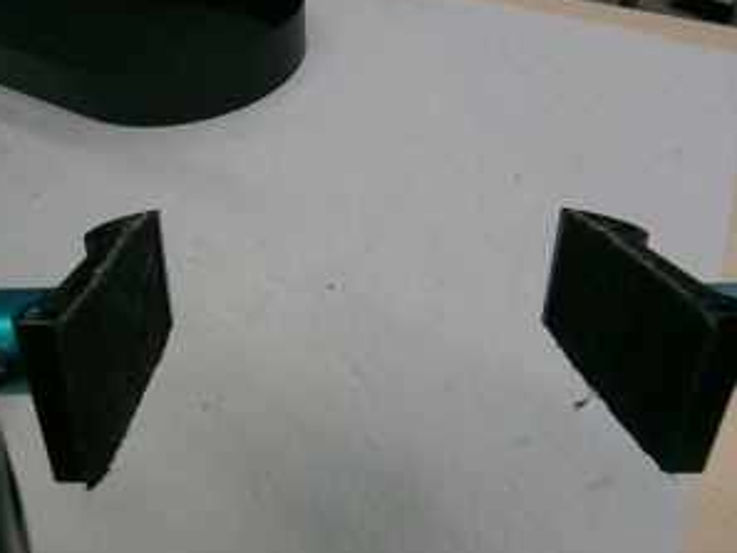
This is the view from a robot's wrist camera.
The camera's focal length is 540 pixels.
Question: What's the spatial distance between the surface at (666, 278) and the surface at (279, 373)?
Answer: around 0.12 m

Question: Distance of the surface at (666, 278) from the lens?
Answer: around 0.09 m

Question: Say the depth of the surface at (289, 11).
Answer: around 0.32 m

Question: Range to the surface at (522, 6)?
Answer: around 0.38 m

Question: Estimate the distance from the camera to the surface at (279, 373).
Answer: around 0.18 m

Question: Verify: the surface at (301, 68) has smaller depth from the camera than the surface at (266, 301). (yes/no)
Answer: no

Question: Distance of the surface at (641, 251) from the lens?
Answer: around 0.09 m

Question: Estimate, in the real 3D scene, the distance from the surface at (289, 11) to the surface at (266, 301).
Answer: around 0.21 m

